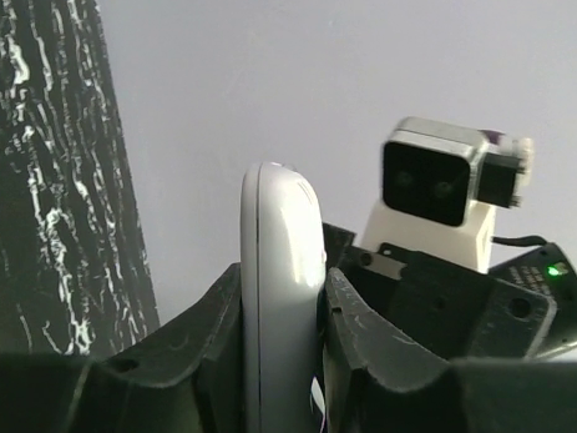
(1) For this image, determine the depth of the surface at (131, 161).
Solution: 712 millimetres
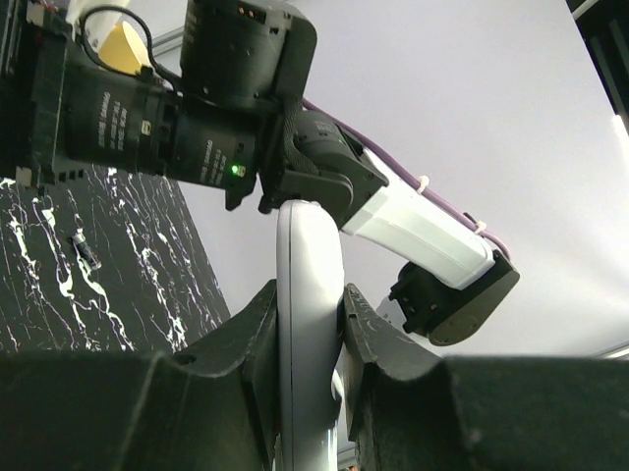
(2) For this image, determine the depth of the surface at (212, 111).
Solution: 226 millimetres
